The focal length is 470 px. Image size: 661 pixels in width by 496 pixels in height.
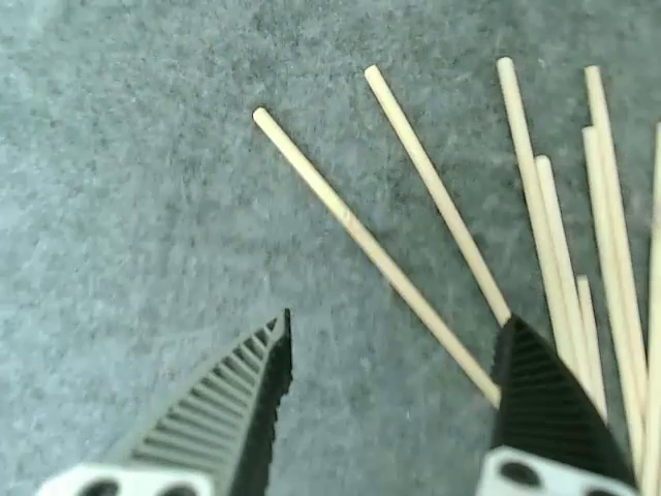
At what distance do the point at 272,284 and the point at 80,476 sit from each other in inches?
4.42

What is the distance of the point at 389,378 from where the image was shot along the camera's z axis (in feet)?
0.61

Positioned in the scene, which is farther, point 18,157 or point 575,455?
point 18,157

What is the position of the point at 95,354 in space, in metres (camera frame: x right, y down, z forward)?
(-0.089, 0.041, 0.179)

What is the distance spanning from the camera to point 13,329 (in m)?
0.18

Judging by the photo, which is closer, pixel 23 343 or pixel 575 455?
pixel 575 455

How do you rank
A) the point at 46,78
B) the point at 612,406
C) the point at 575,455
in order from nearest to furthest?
the point at 575,455, the point at 46,78, the point at 612,406

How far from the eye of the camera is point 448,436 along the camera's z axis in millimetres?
189

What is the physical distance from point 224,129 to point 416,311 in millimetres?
102

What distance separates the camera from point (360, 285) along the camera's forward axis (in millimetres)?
183

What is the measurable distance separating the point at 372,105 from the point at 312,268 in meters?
0.07

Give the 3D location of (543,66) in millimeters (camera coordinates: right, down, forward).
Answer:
(83, -71, 181)

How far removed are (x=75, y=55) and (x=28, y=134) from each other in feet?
0.11

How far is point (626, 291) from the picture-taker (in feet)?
0.60

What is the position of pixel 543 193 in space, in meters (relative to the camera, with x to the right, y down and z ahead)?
(0.083, -0.021, 0.181)

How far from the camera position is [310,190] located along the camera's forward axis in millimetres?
179

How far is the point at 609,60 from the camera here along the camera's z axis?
182mm

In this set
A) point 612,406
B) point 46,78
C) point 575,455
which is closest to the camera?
point 575,455

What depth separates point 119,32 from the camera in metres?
0.17

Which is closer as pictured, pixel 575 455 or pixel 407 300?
pixel 575 455

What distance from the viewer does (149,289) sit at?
179mm

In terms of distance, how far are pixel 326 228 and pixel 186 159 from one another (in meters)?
0.06

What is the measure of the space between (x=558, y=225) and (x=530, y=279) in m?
0.02
